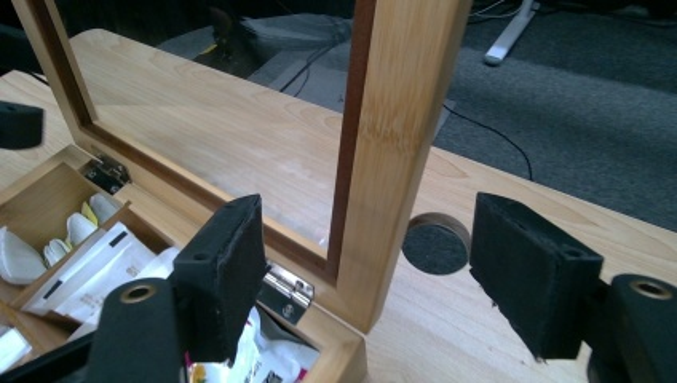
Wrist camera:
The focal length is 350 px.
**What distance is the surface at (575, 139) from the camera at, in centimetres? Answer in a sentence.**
In camera coordinates, the surface at (575, 139) has a depth of 114.0 centimetres.

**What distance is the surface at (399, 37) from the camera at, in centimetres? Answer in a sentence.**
In camera coordinates, the surface at (399, 37) has a depth of 8.6 centimetres.

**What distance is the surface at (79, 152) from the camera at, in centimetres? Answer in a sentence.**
In camera coordinates, the surface at (79, 152) has a depth of 22.4 centimetres.

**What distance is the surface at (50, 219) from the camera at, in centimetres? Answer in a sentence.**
In camera coordinates, the surface at (50, 219) has a depth of 22.6 centimetres.

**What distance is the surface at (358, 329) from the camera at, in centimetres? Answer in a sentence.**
In camera coordinates, the surface at (358, 329) has a depth of 14.5 centimetres.

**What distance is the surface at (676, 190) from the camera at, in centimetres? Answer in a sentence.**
In camera coordinates, the surface at (676, 190) has a depth of 99.5 centimetres.

